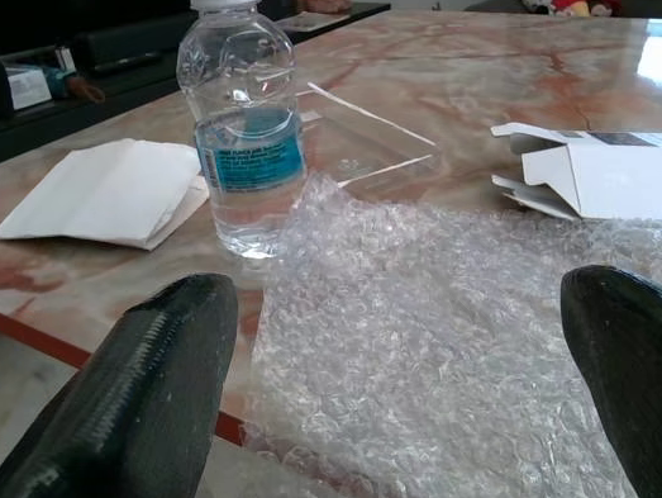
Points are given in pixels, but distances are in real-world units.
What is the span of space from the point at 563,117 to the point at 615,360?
14.94 inches

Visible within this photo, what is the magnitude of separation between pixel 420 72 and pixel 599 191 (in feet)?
1.105

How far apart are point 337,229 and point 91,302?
122 mm

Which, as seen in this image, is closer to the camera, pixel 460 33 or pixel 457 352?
pixel 457 352

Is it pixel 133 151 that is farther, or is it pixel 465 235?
pixel 133 151

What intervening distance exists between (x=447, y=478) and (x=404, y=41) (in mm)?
645

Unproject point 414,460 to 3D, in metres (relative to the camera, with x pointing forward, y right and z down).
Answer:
(0.150, 0.025, 0.062)

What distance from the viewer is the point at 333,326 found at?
0.195 m

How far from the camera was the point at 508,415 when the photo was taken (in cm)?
15.8

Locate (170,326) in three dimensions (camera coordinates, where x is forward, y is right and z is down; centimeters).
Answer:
(7.4, -2.2, 1.1)

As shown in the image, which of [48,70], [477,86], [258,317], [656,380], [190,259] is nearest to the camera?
[656,380]

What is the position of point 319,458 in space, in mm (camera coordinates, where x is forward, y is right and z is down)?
(156, -3, 63)

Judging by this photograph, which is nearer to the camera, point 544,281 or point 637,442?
point 637,442

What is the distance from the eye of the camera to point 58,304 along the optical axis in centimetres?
25.4

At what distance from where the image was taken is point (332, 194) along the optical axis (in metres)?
0.279

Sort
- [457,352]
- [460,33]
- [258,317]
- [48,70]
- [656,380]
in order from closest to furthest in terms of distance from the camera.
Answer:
[656,380] → [457,352] → [258,317] → [460,33] → [48,70]

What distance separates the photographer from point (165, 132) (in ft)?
1.484

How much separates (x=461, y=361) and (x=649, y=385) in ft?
0.361

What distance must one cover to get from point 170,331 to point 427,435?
10.7cm

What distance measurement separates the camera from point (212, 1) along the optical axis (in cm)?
21.2

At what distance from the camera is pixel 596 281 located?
8.6 centimetres

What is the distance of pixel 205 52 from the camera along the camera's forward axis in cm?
22.2

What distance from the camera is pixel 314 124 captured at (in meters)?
0.421
